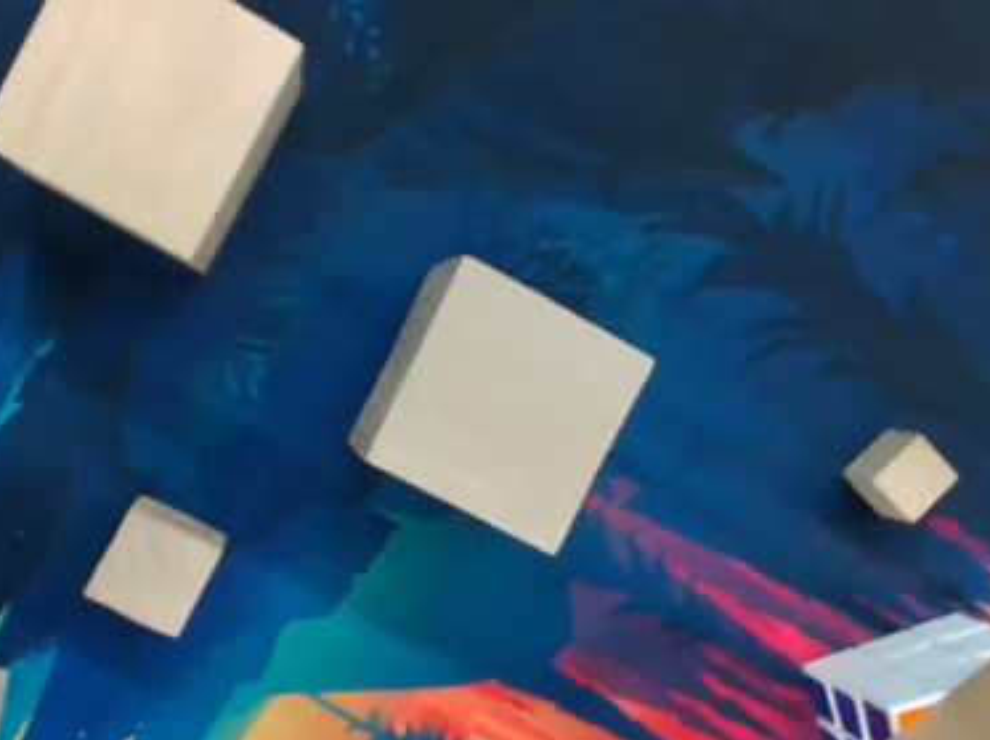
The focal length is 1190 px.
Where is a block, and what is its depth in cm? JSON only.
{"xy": [508, 385], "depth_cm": 31.5}
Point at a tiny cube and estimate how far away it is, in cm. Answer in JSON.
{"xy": [160, 560], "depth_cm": 34.4}
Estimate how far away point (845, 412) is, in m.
0.387
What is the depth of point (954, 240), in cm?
38.3
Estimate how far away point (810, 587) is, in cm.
39.4
